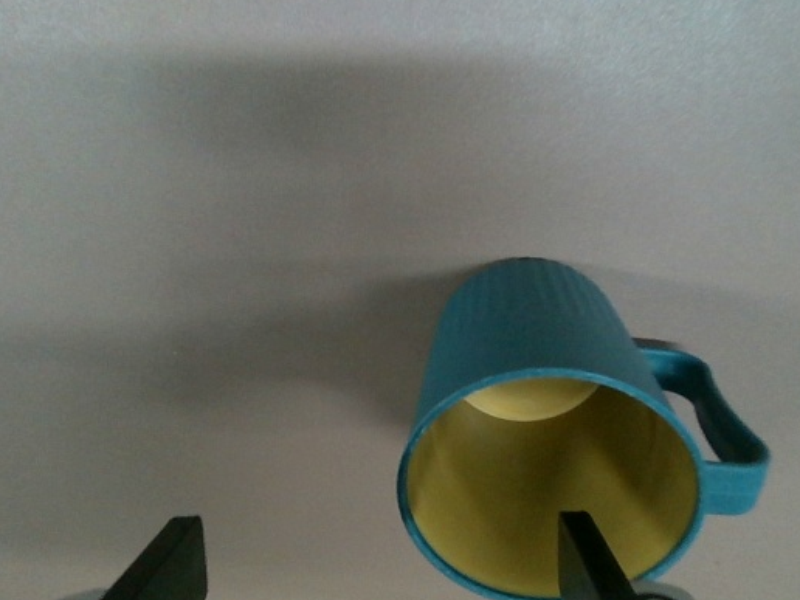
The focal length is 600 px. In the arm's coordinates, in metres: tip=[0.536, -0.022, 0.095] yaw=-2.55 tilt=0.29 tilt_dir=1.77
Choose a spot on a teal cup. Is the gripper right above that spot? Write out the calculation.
Teal cup: at (546, 416)
Going straight down, the gripper lands at: (422, 356)
Gap right in the picture: about 0.054 m
Gap up in the picture: about -0.024 m
Picture right, in the arm's axes = (cos(yaw), sin(yaw)) = (cos(-2.55), sin(-2.55)) = (-0.830, -0.558)
Picture up, in the arm's axes = (-sin(yaw), cos(yaw)) = (0.558, -0.830)
Move = gap right * picture right + gap up * picture up = 0.054 * (-0.830, -0.558) + (-0.024) * (0.558, -0.830) = (-0.058, -0.010) m
Target = tip + move = (0.536, -0.022) + (-0.058, -0.010) = (0.478, -0.032) m
Length of the move = sqrt((-0.058)^2 + (-0.010)^2) = 0.059 m
Lined up (within 0.02 m)? 0.059 >= 0.02, so no
